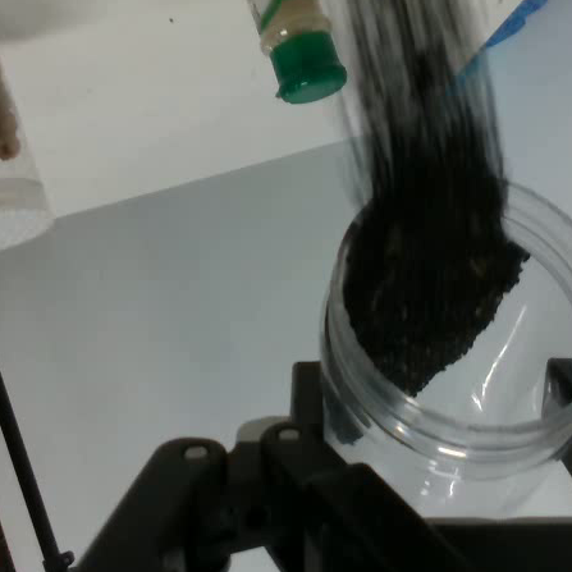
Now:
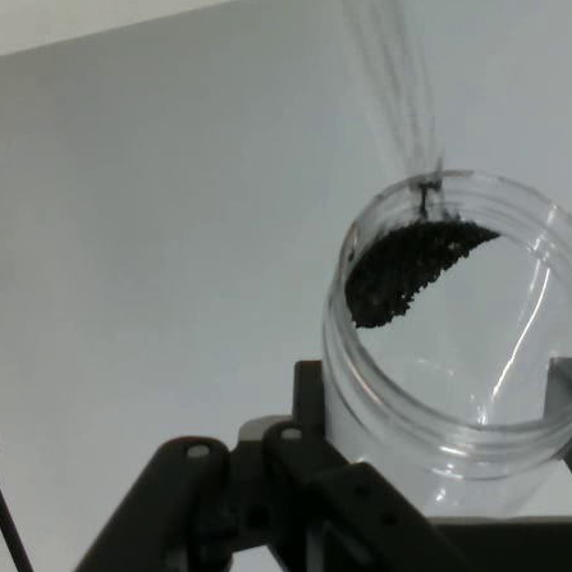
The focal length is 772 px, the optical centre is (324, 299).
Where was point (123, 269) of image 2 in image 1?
[204, 395]
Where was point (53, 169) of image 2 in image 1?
[142, 301]
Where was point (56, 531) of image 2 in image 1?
out of view
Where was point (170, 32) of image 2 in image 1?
[253, 174]
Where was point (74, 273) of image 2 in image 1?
[158, 399]
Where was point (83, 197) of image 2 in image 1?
[169, 327]
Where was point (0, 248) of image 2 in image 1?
[90, 377]
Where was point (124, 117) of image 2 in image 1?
[209, 252]
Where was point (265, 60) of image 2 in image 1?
[341, 197]
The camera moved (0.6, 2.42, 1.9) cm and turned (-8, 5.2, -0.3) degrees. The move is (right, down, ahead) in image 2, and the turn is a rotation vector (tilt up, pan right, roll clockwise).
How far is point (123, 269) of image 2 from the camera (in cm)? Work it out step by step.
Same point in image 1: (204, 395)
Lens distortion: small
Corrected for the turn = (204, 395) rotated by (8, -5.2, 0.3) degrees = (132, 287)
Parallax in y = 287 - 269 = 18 px
Pixels from centre = 287 - 299 = -12 px
Depth = (focal length × move down - pixels from centre × move ahead) / parallax = (772 × 2.42 - (-12) × 1.9) / 18 = (1868.24 - (-22.8)) / 18 = 1891.04 / 18 = 105.1 cm
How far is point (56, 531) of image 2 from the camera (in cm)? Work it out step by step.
Same point in image 1: out of view, so can't triangulate
Depth by eye ≈ 113.3 cm
